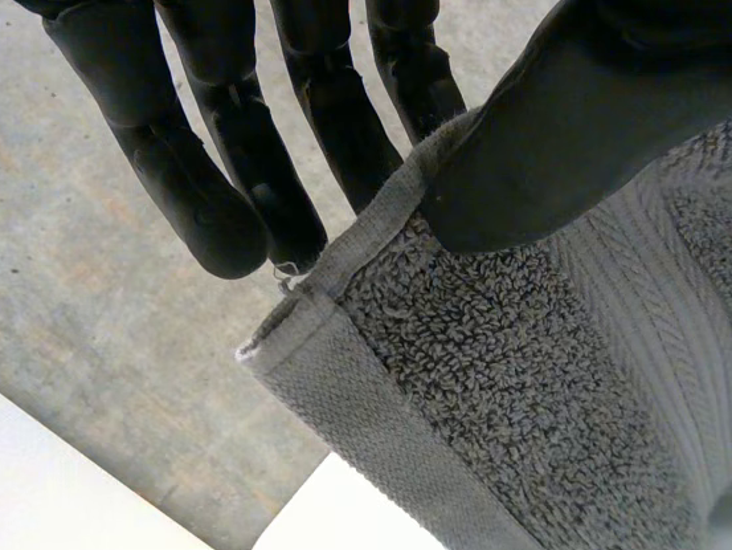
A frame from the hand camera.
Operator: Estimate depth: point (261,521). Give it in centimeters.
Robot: Approximately 72.8 cm.
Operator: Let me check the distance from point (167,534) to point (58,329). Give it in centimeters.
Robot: Approximately 29.3 cm.
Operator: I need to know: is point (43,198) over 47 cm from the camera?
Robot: Yes.
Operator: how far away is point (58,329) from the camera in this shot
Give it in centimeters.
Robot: Approximately 66.4 cm.
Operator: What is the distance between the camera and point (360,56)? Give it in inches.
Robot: Approximately 28.8 in.
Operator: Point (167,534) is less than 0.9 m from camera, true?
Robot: Yes.
